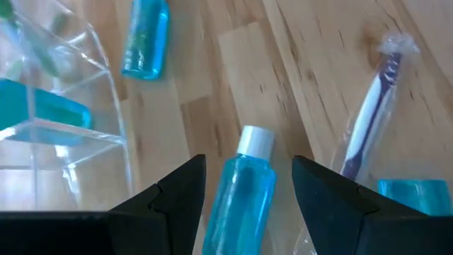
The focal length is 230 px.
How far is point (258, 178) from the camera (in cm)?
15.0
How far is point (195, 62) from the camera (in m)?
0.197
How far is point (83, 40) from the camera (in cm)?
22.9
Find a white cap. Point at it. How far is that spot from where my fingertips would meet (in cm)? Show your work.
Where the fingertips would meet: pixel (249, 170), depth ≈ 11.0 cm
White cap: pixel (256, 142), depth ≈ 15.2 cm
Forward = object depth − fingertip depth = 15.2 − 11.0 = 4.2 cm
Right of the fingertips ≈ 0.9 cm
Down from the fingertips ≈ -1.1 cm
Straight-line distance = √(forward² + right² + down²) = √(4.2² + 0.9² + (-1.1)²) = 4.4 cm
